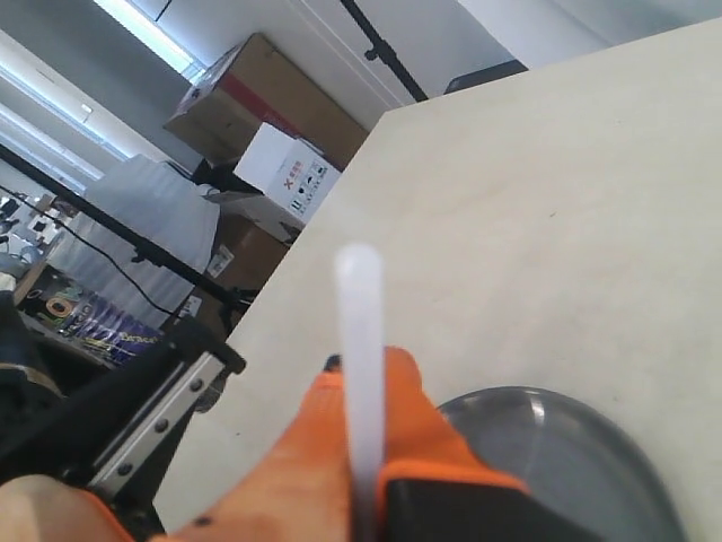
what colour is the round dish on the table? the round dish is dark grey.
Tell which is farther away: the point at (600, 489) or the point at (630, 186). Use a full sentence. In terms of distance to the camera, between the point at (600, 489) and the point at (630, 186) the larger belongs to the point at (630, 186).
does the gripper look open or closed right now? closed, or nearly so
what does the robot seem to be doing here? handling a white stick-like object
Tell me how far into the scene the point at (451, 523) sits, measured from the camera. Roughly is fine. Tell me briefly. The point at (451, 523) sits 62 millimetres from the camera.
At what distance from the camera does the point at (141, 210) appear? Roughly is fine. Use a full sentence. Measured from the camera, the point at (141, 210) is 1991 millimetres away.
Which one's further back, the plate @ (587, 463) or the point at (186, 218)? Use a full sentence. Comparing the point at (186, 218) and the plate @ (587, 463), the more distant object is the point at (186, 218).
